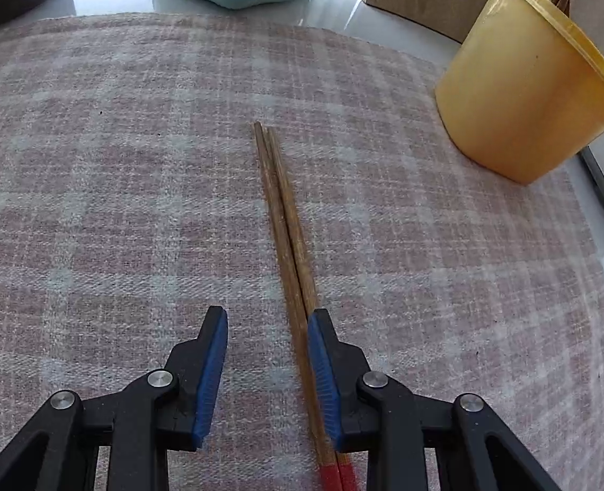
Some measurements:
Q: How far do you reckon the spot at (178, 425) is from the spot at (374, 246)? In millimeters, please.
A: Best guess: 130 millimeters.
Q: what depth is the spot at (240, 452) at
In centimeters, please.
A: Around 11.0 centimeters.
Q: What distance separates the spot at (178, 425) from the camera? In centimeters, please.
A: Around 6.4 centimeters.
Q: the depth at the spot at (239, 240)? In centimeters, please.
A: I'd say 14.5 centimeters.
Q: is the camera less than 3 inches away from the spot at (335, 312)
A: no
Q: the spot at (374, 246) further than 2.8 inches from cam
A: yes
